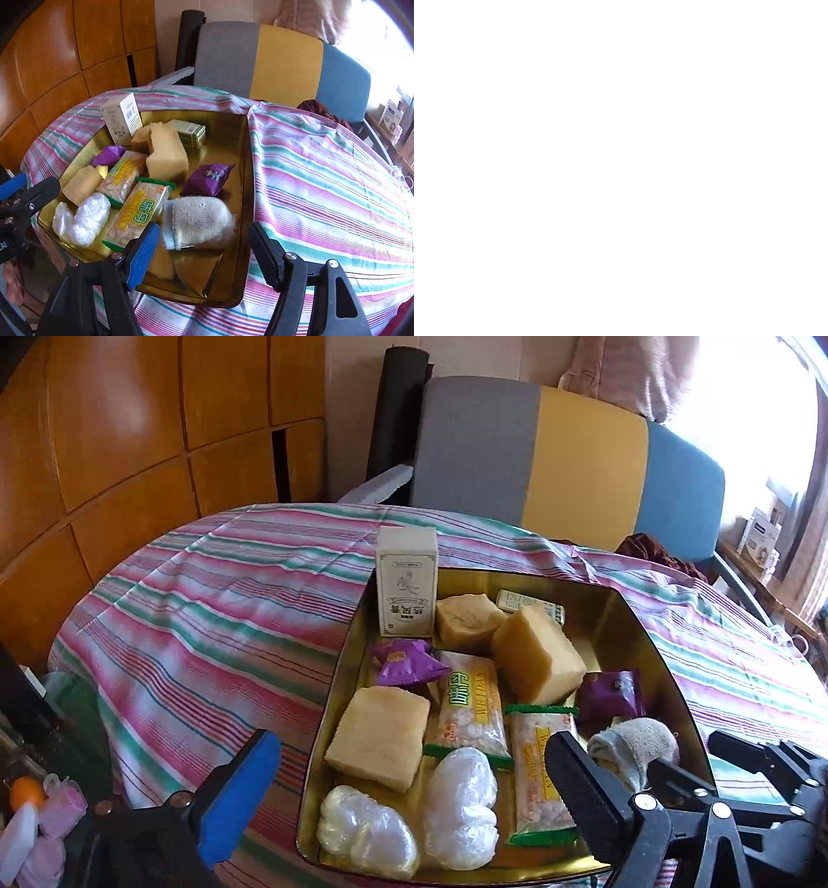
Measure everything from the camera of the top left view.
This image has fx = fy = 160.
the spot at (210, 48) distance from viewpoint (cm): 72.1
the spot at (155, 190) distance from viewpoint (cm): 19.3
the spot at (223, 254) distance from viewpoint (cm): 16.7
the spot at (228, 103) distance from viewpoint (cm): 37.9
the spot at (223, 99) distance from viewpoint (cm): 40.5
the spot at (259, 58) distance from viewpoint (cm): 65.0
